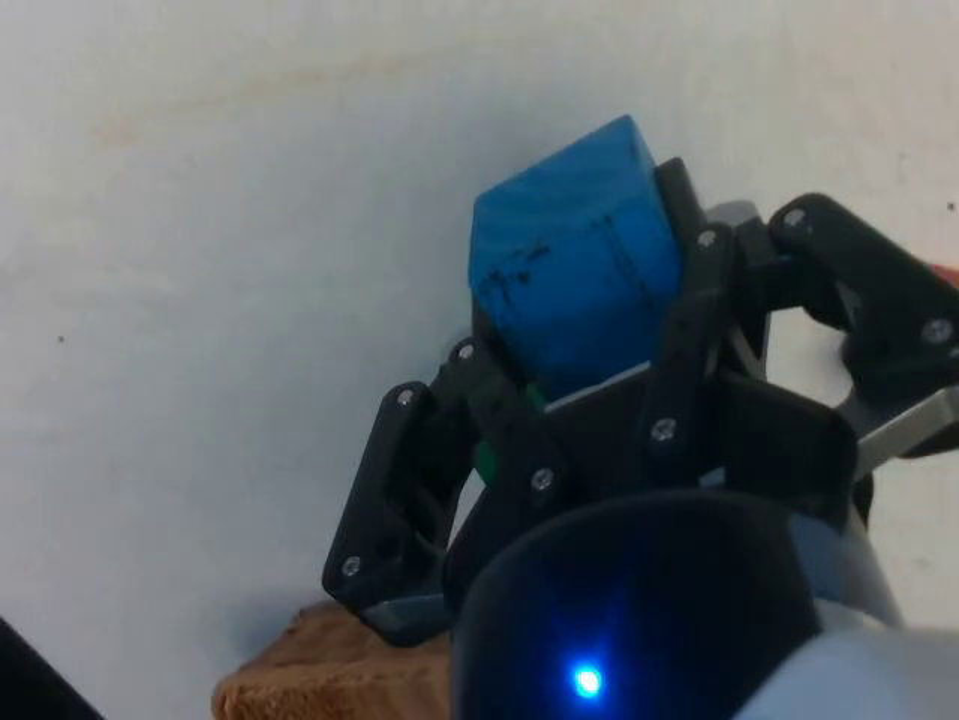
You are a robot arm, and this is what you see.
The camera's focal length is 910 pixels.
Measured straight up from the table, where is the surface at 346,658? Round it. 2 inches
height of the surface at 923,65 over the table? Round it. 0 inches
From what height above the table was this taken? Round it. 13 inches
